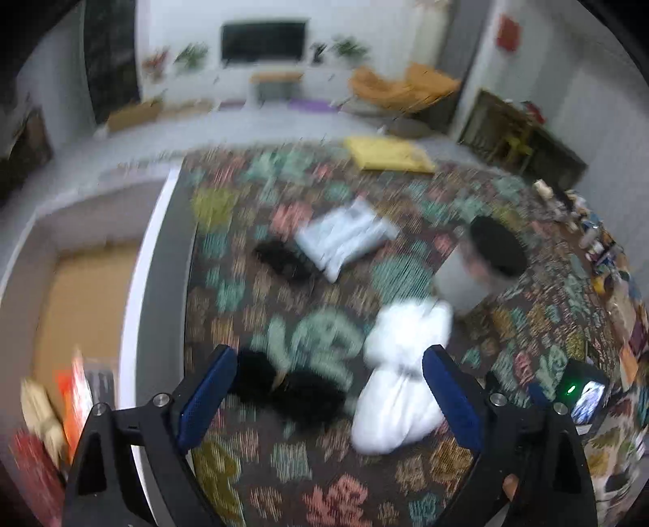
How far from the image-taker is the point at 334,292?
0.990 ft

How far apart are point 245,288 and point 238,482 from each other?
0.715 feet

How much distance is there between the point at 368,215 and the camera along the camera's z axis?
0.35 meters

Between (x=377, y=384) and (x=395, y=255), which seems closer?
(x=377, y=384)

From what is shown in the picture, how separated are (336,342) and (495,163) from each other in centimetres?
255.9

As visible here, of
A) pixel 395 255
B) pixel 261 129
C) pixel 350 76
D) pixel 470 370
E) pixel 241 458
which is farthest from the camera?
pixel 350 76

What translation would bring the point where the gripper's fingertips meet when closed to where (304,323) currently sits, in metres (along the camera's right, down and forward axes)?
(-0.025, 0.014, 0.143)

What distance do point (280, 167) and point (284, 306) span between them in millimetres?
294

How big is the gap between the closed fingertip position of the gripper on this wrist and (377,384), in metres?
0.10

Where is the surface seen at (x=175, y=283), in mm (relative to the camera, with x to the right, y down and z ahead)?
(-162, 5, 231)

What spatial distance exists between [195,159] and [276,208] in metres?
0.25

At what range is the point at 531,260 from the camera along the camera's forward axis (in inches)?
16.09

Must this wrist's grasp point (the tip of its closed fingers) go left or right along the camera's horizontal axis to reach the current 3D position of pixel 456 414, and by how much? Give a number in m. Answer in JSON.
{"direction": "right", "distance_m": 0.047}

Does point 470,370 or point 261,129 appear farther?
point 261,129

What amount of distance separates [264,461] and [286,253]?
0.23 metres

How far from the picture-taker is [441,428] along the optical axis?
0.22m

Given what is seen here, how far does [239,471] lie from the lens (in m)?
0.17

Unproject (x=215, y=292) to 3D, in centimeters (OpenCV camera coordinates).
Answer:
(-13.4, 1.6, 27.8)

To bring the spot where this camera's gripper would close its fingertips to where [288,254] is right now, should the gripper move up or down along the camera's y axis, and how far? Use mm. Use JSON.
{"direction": "up", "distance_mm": 63}

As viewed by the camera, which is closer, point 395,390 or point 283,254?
point 395,390

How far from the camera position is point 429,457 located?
0.660ft

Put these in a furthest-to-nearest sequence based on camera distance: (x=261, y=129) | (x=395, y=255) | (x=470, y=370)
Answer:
(x=261, y=129) → (x=395, y=255) → (x=470, y=370)

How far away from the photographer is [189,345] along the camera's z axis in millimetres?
236

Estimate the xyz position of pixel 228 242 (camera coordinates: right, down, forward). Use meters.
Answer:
(-0.136, -0.050, 0.321)

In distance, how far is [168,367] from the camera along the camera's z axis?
0.18 metres

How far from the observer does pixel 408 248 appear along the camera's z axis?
1.180 ft

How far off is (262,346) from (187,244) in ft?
0.53
